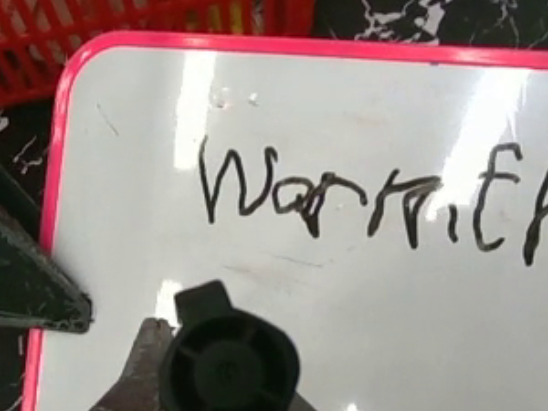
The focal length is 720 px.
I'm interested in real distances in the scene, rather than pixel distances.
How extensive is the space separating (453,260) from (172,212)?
97mm

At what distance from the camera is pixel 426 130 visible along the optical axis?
23.3cm

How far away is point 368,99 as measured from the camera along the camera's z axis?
239mm

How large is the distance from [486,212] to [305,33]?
0.296 meters

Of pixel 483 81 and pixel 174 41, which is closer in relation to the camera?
pixel 483 81

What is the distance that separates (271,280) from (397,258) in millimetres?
42

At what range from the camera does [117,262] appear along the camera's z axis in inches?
10.12

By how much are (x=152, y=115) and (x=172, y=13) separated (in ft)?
0.730

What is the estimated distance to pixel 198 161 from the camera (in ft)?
0.827

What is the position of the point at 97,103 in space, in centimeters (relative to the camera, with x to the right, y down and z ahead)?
(-6.5, -3.8, 26.3)

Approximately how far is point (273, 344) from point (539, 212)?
16.6 cm

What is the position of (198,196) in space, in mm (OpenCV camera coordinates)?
(-27, -3, 251)

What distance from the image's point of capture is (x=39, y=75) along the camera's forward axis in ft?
1.565

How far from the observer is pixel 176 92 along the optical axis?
25.6 cm

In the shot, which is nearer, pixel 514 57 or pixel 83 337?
pixel 514 57

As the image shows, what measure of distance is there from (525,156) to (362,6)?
1.073ft

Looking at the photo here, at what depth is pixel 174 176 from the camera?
254mm

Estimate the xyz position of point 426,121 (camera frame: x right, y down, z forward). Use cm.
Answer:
(4.8, -2.6, 23.4)

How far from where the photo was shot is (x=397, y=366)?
23.1 centimetres

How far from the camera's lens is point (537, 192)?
0.225 meters

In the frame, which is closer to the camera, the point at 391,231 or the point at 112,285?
the point at 391,231
